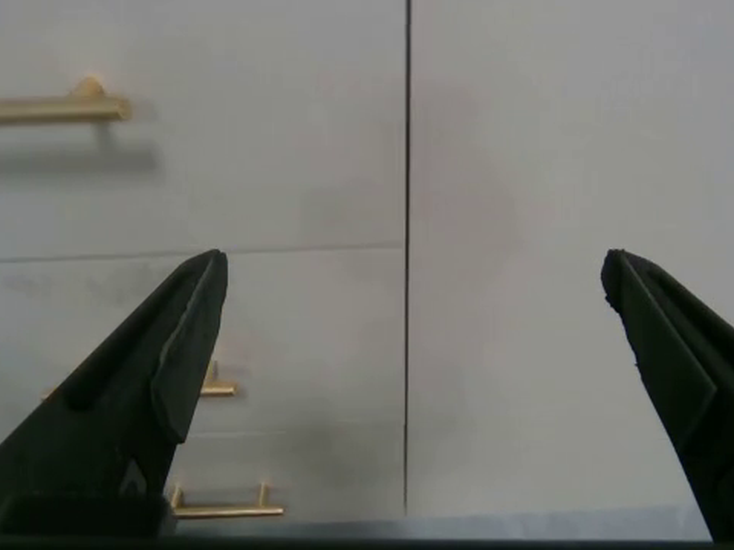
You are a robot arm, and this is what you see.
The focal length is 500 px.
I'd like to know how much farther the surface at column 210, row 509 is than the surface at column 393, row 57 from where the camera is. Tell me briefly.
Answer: Just about 14.5 inches.
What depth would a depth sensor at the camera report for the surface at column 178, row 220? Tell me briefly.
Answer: Somewhere near 11.6 inches.
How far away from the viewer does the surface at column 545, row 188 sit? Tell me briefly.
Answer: Roughly 11.4 inches from the viewpoint.
